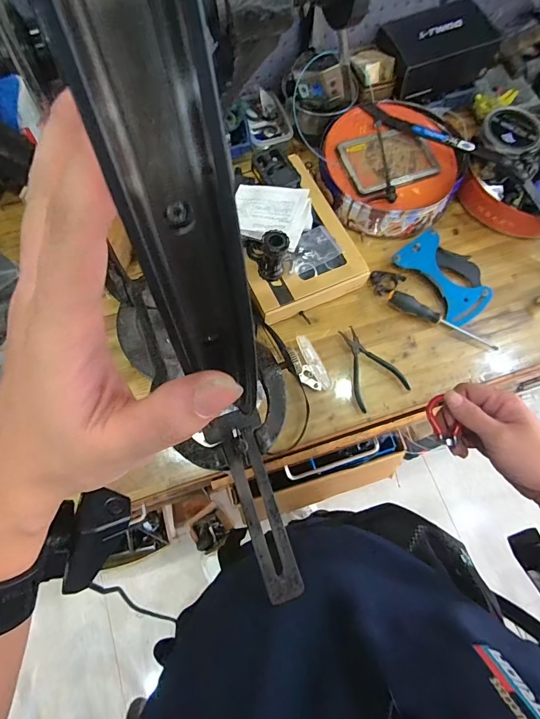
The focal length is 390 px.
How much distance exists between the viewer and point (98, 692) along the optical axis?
1.182m

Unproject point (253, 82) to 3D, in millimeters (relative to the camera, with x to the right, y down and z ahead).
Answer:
(-40, -620, 881)

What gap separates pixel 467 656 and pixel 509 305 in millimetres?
750

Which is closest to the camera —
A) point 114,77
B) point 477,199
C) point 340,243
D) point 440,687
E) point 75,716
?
point 114,77

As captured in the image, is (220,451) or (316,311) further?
(316,311)

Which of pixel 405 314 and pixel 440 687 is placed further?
pixel 405 314

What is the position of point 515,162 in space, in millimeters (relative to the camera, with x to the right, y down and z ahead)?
(450, -364, 747)

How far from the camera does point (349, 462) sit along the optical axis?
0.941m

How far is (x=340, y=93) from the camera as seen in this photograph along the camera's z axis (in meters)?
0.827

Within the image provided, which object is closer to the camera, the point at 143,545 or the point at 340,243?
the point at 340,243

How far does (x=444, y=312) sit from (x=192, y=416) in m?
0.760

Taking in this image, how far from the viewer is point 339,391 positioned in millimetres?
733

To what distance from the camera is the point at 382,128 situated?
32.44 inches

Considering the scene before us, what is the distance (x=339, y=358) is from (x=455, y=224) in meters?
0.424

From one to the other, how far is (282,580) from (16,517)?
0.677ft

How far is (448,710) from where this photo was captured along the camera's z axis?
20.2 cm

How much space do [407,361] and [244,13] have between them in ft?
1.982

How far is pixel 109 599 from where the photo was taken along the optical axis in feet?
4.133

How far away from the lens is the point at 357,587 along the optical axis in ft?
0.989

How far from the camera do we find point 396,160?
0.824 meters

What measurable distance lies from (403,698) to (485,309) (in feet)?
2.576

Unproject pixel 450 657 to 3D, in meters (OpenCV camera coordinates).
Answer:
(0.106, 0.176, 0.236)

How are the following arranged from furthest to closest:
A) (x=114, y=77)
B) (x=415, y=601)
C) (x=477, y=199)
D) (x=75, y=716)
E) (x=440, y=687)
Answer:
(x=75, y=716) → (x=477, y=199) → (x=415, y=601) → (x=440, y=687) → (x=114, y=77)
